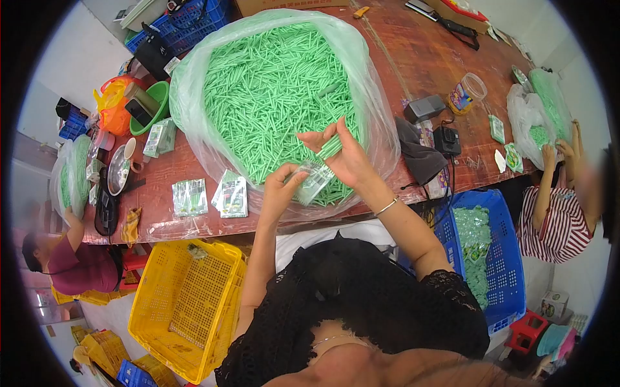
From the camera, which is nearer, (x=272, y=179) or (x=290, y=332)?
(x=290, y=332)

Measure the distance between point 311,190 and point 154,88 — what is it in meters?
0.797

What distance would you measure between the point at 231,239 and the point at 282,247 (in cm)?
35.6

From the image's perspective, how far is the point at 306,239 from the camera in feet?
1.899

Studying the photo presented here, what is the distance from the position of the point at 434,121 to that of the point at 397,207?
1.208 ft

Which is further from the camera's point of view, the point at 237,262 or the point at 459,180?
the point at 237,262

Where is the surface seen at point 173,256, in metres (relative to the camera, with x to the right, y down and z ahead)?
(-0.669, 0.295, 0.726)

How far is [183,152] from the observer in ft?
1.761

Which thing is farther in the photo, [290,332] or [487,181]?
[487,181]

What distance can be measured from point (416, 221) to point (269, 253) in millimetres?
304

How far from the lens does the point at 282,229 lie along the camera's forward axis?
25.35 inches

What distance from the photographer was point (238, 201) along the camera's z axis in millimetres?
480

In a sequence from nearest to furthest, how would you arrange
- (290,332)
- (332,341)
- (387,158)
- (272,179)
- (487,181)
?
(332,341) → (290,332) → (272,179) → (387,158) → (487,181)

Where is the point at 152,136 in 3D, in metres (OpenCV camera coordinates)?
(-0.533, -0.191, 0.465)

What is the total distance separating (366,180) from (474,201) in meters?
0.730

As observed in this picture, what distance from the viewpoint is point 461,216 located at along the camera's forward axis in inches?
28.81

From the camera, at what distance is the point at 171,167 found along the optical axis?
53.0 cm

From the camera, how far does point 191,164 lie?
524 millimetres

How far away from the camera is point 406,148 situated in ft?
1.531

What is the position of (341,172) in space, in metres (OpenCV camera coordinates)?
(0.050, -0.041, 0.366)

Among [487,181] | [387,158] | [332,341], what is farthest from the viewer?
[487,181]

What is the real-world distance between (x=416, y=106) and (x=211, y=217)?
651 mm

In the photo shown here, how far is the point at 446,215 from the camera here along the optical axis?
600 millimetres
